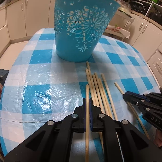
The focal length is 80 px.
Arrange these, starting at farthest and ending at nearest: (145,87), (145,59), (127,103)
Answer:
(145,59) → (145,87) → (127,103)

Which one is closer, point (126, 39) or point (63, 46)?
point (63, 46)

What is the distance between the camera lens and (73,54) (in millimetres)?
166

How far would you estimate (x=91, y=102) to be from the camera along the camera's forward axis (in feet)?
0.37

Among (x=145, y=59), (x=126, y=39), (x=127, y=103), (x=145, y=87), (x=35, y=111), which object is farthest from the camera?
(x=126, y=39)

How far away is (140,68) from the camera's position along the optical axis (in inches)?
10.08

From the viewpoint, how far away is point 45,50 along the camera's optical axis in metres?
0.19

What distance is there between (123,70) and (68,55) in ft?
0.56

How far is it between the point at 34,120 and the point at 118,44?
43.1 cm

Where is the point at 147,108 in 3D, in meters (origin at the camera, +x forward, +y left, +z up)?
(0.083, -0.109, -0.047)

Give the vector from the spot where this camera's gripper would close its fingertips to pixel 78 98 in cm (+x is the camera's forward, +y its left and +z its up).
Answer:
(1.0, 1.4, 0.2)

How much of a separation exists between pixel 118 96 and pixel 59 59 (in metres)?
0.17

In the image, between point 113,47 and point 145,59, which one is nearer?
point 113,47

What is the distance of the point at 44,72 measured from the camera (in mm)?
155

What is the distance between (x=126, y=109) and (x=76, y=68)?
0.15m

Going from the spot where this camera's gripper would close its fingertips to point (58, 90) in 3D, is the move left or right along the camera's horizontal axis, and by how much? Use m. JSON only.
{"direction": "left", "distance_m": 0.052}

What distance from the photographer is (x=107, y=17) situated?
95 mm

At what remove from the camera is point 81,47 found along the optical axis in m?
0.15

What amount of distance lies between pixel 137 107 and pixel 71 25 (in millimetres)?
233

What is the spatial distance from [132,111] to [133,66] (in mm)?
186

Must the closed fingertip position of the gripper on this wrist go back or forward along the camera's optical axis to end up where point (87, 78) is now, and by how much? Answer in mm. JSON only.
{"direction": "forward", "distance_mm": 39}

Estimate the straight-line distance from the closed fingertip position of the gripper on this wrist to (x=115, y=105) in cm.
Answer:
6.8

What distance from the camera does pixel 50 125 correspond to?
63mm

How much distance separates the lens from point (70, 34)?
0.12 meters

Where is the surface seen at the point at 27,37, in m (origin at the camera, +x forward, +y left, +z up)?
(0.842, 0.860, 0.688)

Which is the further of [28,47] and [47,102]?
[28,47]

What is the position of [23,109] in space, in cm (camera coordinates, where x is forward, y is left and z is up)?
(10.1, 10.6, -5.1)
